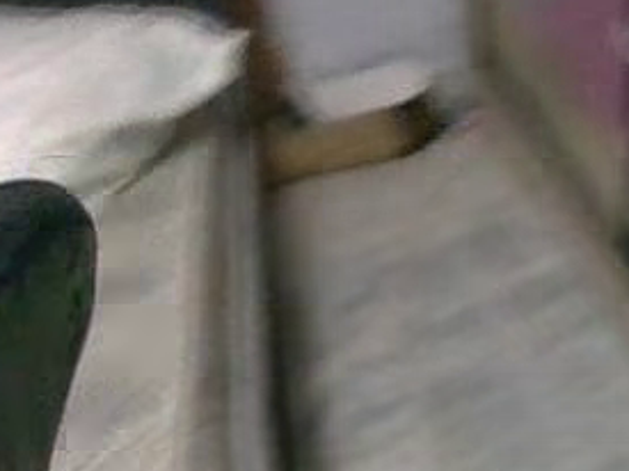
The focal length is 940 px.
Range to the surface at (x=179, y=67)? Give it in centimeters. 104.2 cm
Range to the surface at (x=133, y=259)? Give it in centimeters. 87.6 cm
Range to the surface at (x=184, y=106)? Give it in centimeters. 103.4 cm
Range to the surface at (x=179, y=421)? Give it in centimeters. 68.9 cm
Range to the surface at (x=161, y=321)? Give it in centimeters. 79.4 cm
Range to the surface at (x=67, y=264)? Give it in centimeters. 9.4 cm
